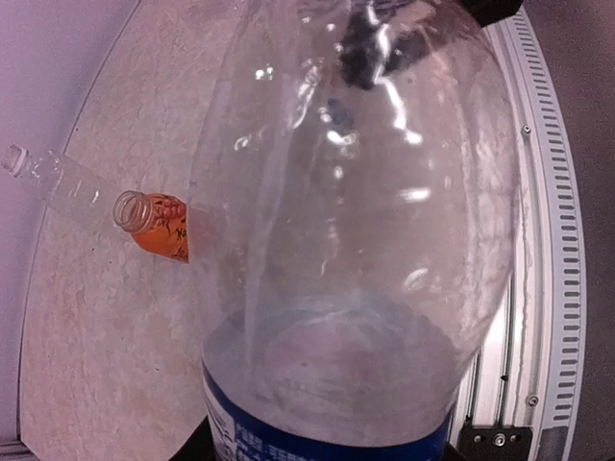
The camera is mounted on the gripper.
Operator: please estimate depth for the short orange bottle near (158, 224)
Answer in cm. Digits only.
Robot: 30.2
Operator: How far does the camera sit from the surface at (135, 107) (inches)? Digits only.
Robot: 20.3
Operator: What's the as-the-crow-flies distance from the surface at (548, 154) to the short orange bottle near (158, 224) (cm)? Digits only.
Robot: 40.6
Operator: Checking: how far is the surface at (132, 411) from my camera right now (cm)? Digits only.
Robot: 35.0
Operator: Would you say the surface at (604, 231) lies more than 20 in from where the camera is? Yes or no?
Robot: No
